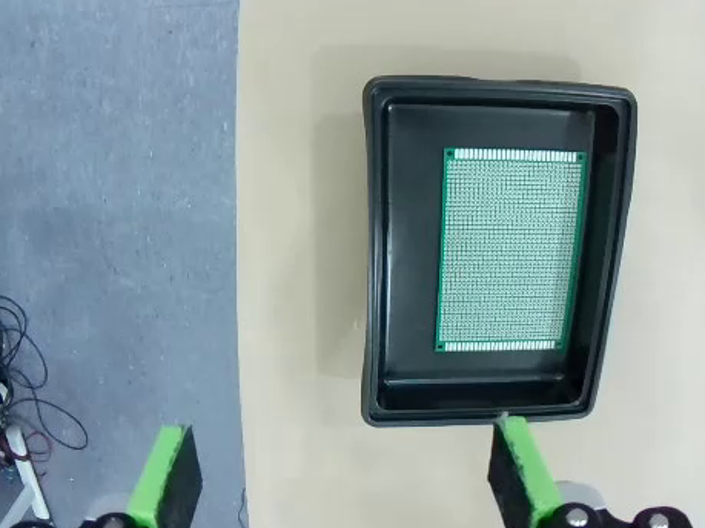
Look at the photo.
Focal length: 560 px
The point at (103, 280) and the point at (490, 278): which one is nearer to the camera? The point at (490, 278) is the nearer one.
Which one is more distant from the lens: the point at (564, 369) or the point at (28, 350)? It's the point at (28, 350).
What distance is the point at (684, 22) from the camera at? Use centimetres. I'd estimate 25.8 centimeters.
Compared with the point at (143, 88), is the point at (598, 183) farther from the camera? Yes or no? No
Estimate, in the real 3D scene, the distance from the point at (564, 369) to the point at (143, 88). Use centimetres. 108.6 centimeters
